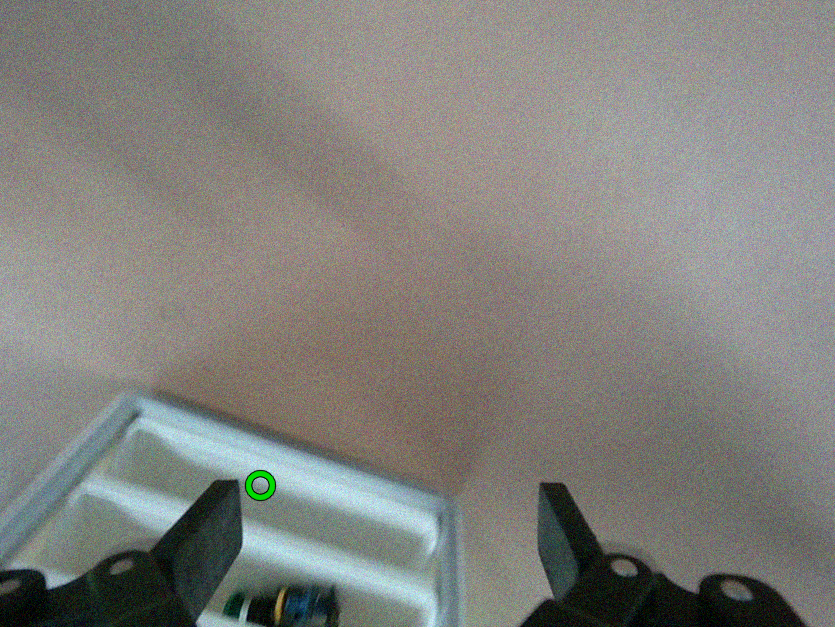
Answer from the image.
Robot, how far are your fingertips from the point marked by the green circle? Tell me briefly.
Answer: That's about 283 millimetres.
